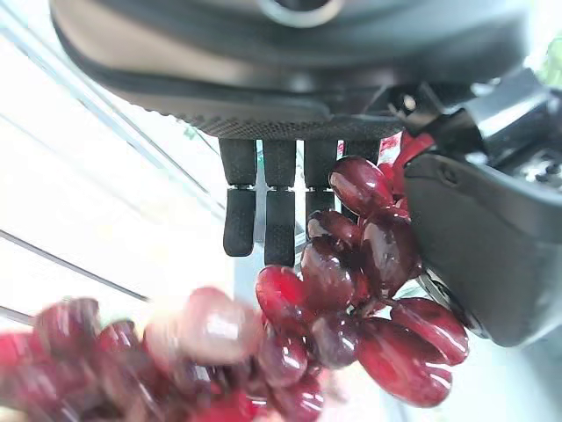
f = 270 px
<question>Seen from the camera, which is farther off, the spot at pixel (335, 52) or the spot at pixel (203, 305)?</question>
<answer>Comparing the spot at pixel (335, 52) with the spot at pixel (203, 305), the object at greater depth is the spot at pixel (203, 305).</answer>
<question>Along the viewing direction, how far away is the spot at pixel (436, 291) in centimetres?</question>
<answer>The distance between the lens and the spot at pixel (436, 291) is 7.7cm.</answer>
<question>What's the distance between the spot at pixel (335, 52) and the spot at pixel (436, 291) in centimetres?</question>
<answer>Going straight from the spot at pixel (335, 52) to the spot at pixel (436, 291) covers 6.7cm.</answer>
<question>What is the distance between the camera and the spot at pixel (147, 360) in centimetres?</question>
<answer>The z-distance from the camera to the spot at pixel (147, 360) is 6.6cm.</answer>
